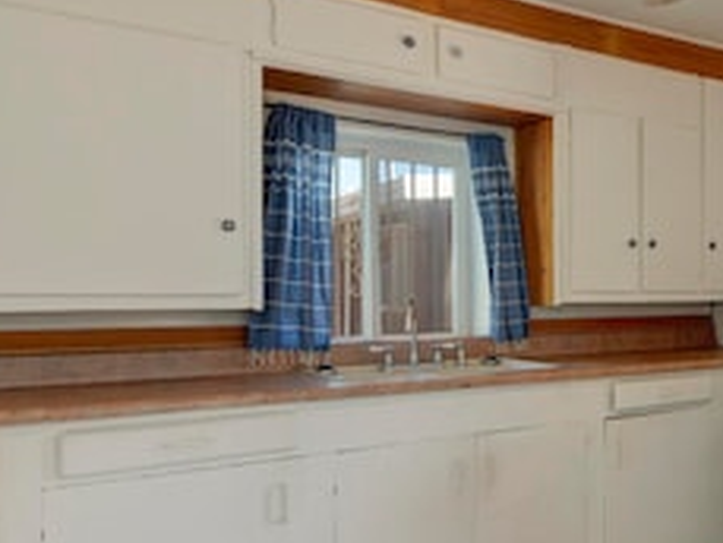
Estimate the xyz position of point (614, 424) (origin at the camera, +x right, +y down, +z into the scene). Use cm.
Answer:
(98, 60, 281)

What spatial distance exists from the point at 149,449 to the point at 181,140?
94 cm

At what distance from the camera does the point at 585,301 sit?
127 inches

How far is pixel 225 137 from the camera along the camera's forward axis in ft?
8.80

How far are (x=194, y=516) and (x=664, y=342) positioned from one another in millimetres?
2349

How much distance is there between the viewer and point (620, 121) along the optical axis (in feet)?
10.7

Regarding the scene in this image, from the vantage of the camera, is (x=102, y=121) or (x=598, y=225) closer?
(x=102, y=121)

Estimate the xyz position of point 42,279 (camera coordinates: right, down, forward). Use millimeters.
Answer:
(-821, 27, 2519)

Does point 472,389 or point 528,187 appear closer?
point 472,389

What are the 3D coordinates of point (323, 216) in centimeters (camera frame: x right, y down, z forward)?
(-9, -20, 301)

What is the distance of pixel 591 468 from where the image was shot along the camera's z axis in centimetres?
278

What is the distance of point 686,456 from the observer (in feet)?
9.62

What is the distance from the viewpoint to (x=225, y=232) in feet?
8.84

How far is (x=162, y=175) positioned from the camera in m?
2.62

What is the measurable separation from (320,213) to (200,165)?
1.62ft

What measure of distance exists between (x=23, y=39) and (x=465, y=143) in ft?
5.25

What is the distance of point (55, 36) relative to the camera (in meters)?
2.53

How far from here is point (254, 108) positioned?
272cm

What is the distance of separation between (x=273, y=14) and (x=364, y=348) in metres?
1.27

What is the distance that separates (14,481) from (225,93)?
125 cm

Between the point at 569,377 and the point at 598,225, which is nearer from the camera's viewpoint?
the point at 569,377
